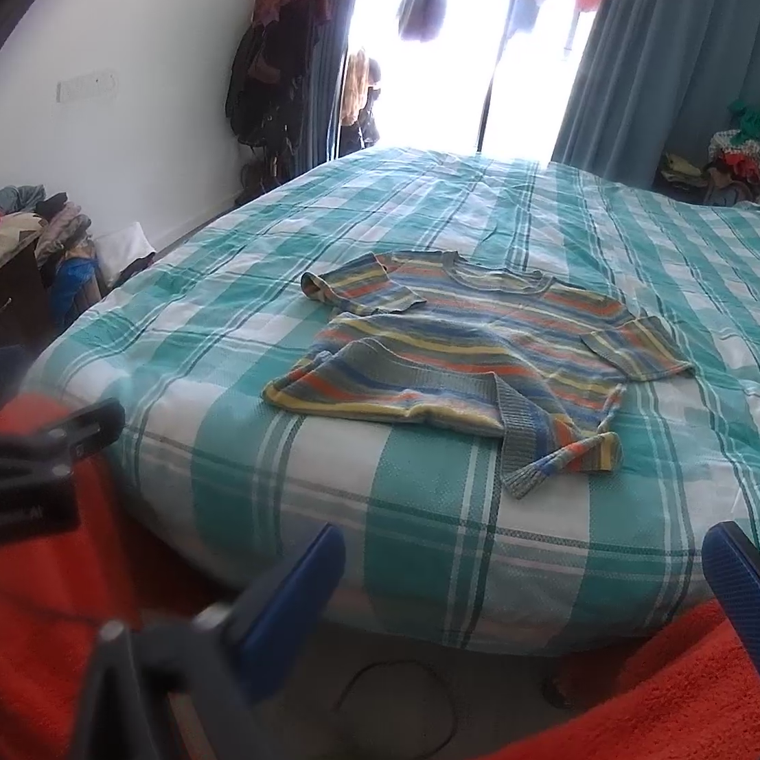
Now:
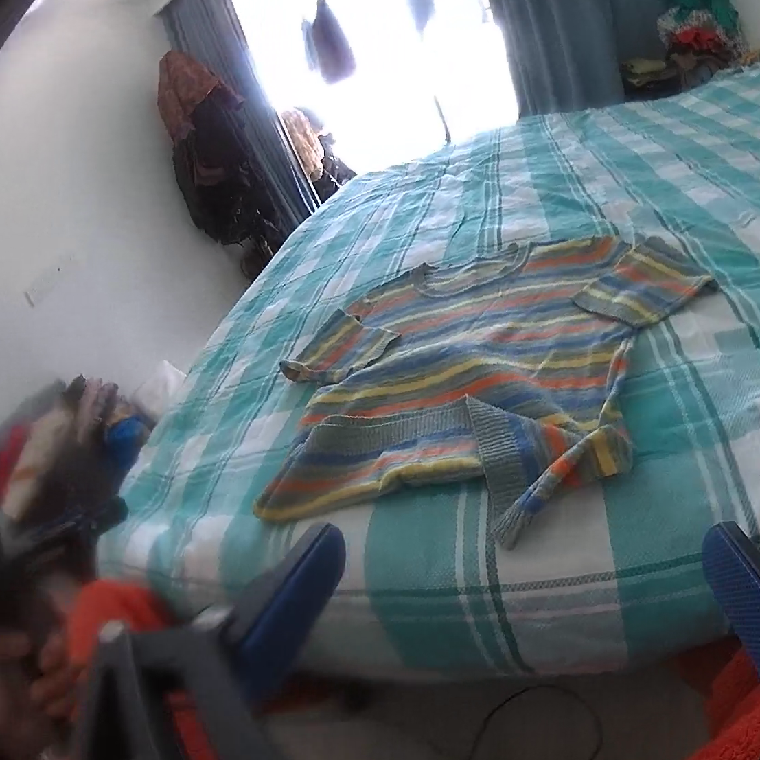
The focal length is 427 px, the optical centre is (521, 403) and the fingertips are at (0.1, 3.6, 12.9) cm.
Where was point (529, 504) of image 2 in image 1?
[545, 468]
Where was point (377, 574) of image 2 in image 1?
[386, 487]
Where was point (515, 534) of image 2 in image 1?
[527, 487]
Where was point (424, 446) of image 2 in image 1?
[449, 398]
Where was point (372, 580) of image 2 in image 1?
[380, 491]
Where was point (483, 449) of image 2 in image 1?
[506, 417]
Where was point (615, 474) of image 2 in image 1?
[607, 471]
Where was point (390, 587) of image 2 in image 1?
[397, 502]
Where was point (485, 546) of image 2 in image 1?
[492, 492]
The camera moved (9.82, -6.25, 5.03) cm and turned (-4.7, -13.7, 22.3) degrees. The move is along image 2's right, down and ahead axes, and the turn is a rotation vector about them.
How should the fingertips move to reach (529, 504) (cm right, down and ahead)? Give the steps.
In image 1: (545, 468)
Lens distortion: small
Without the rotation = (545, 468) rotated by (4.7, 13.7, -22.3) degrees = (665, 401)
Disparity in x = 665 − 529 = 136 px
Pixels from centre = 665 − 521 = 144 px
Depth = (focal length × move right − pixels from centre × move ahead) / disparity = (427 × 9.82 − 144 × 5.03) / 136 = (4193.14 − 724.32) / 136 = 3468.82 / 136 = 25.5 cm
Right of the camera ≈ 0.5 cm
Down from the camera ≈ 6.2 cm
Offset = (right, down, depth) − fingertips = (0.5, 6.2, 25.5) − (0.1, 3.6, 12.9) = (0.4, 2.6, 12.6) cm
Would the fingertips close on that exact spot? no
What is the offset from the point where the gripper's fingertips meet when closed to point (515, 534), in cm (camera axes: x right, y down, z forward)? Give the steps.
In image 1: (527, 487)
Lens distortion: small
Without the rotation = (527, 487) rotated by (4.7, 13.7, -22.3) degrees = (654, 426)
Disparity in x = 654 − 515 = 139 px
Pixels from centre = 654 − 521 = 133 px
Depth = (focal length × move right − pixels from centre × move ahead) / disparity = (427 × 9.82 − 133 × 5.03) / 139 = (4193.14 − 668.99) / 139 = 3524.15 / 139 = 25.4 cm
Right of the camera ≈ -0.4 cm
Down from the camera ≈ 8.0 cm
Offset = (right, down, depth) − fingertips = (-0.4, 8.0, 25.4) − (0.1, 3.6, 12.9) = (-0.5, 4.4, 12.5) cm
Would the fingertips close on that exact spot? no
